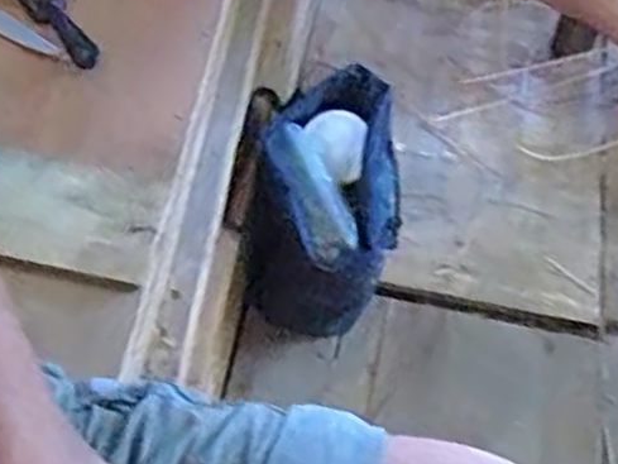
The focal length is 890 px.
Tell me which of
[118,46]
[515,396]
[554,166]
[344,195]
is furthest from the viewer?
[554,166]

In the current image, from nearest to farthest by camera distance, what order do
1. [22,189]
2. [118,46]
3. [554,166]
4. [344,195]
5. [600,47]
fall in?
1. [22,189]
2. [118,46]
3. [344,195]
4. [554,166]
5. [600,47]

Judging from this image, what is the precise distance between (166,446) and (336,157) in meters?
0.47

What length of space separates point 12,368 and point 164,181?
1.107 feet

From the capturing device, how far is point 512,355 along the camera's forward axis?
0.98 m

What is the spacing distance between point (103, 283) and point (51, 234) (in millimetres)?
59

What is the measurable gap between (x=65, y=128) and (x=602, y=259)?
64.8 cm

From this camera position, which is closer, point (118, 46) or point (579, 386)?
point (118, 46)

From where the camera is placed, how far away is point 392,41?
3.993 ft

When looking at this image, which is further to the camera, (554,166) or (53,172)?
(554,166)

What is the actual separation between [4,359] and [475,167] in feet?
2.67

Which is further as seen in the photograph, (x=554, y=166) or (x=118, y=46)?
(x=554, y=166)

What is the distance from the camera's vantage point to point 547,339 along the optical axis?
39.11 inches

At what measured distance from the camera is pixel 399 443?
0.50m

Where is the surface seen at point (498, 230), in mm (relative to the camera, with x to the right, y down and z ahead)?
(224, -2, 1059)

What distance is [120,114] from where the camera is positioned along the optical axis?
0.75m

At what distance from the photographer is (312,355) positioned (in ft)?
3.18

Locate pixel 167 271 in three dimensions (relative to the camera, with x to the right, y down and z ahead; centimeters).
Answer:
(-11.4, 3.2, 71.2)

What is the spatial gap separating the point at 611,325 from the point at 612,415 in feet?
0.35

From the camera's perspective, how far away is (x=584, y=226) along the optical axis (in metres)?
1.08

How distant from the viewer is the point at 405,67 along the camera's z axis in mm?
1189

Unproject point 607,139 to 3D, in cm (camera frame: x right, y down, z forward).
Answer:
(38.4, -11.9, 115.3)

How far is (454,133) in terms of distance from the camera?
44.68 inches
